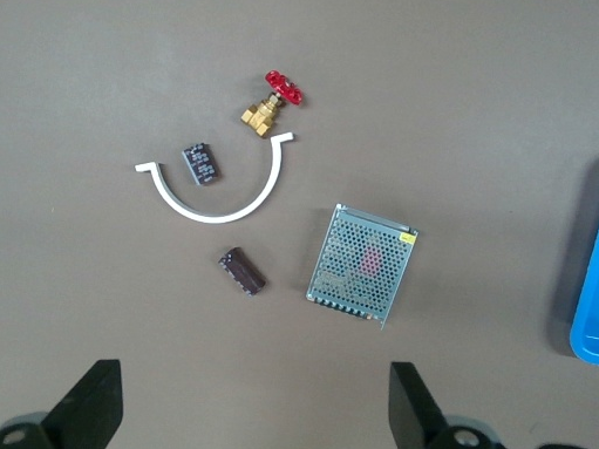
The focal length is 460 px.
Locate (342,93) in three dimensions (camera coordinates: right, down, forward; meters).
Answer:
(0.053, -0.162, 0.558)

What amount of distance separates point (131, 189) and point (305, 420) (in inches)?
15.31

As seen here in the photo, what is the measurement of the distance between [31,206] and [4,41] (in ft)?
0.69

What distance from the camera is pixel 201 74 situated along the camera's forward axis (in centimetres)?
55.6

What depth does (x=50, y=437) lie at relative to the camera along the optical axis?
4.34 inches

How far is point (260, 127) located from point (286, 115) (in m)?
0.04

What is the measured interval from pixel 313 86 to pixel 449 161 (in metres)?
0.19

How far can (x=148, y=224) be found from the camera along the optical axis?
58.7 centimetres

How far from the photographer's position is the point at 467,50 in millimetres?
549

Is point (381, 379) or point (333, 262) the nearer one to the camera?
point (333, 262)

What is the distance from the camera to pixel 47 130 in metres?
0.57

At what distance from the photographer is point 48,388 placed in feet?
2.05

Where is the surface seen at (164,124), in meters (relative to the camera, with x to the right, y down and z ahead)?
(-0.171, -0.126, 0.566)

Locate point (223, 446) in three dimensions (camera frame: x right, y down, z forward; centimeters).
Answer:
(-10.7, 30.9, 63.5)

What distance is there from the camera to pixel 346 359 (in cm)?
61.3

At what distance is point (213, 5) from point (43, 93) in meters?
0.24

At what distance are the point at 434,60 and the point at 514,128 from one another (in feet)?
0.42

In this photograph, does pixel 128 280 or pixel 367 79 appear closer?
pixel 367 79

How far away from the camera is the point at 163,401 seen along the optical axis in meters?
0.62

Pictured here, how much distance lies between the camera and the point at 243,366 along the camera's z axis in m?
0.62

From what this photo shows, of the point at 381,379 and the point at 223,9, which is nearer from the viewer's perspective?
the point at 223,9
